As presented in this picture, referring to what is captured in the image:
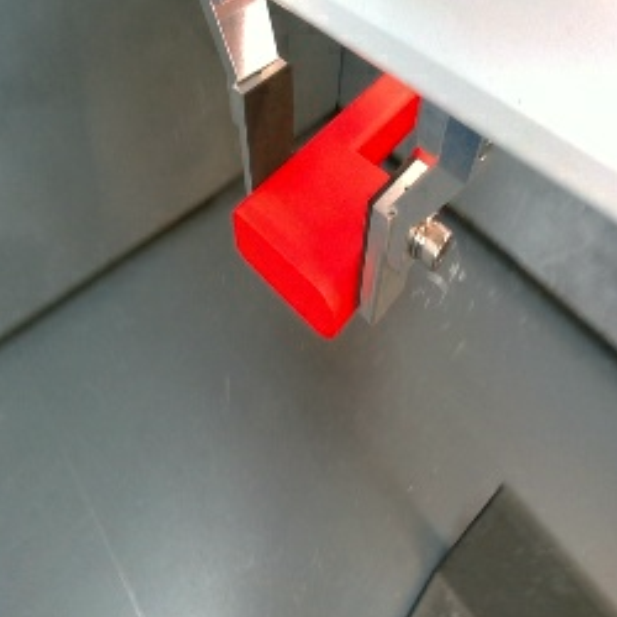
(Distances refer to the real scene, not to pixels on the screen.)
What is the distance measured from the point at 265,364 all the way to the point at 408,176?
126 millimetres

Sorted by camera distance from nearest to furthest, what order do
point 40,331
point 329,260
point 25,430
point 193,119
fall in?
point 329,260 < point 25,430 < point 40,331 < point 193,119

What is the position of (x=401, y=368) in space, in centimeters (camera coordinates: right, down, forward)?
(5.2, 2.5, 21.6)

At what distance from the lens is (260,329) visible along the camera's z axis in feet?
0.72

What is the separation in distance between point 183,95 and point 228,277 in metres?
0.09

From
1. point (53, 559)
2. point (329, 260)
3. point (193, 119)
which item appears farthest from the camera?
point (193, 119)

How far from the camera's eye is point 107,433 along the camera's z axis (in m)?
0.19

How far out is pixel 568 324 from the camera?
240 mm

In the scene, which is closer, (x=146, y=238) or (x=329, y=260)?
(x=329, y=260)

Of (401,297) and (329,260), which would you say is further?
(401,297)

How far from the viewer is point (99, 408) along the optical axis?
0.630 feet

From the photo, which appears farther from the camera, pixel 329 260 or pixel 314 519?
pixel 314 519

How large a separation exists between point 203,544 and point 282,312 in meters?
0.10

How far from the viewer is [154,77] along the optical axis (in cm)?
22.7

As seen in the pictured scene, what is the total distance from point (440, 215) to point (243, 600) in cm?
21.7

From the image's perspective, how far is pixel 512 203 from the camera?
246 mm

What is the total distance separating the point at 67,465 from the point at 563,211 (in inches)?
11.49

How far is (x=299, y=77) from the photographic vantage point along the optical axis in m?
0.28

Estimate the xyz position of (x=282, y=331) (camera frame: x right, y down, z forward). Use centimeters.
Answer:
(-1.5, 1.0, 22.1)

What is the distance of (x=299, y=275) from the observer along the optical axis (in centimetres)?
12.6

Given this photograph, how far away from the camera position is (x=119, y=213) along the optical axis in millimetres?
223

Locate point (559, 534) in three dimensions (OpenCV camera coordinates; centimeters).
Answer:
(11.9, 8.1, 18.4)

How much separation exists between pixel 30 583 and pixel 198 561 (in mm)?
69
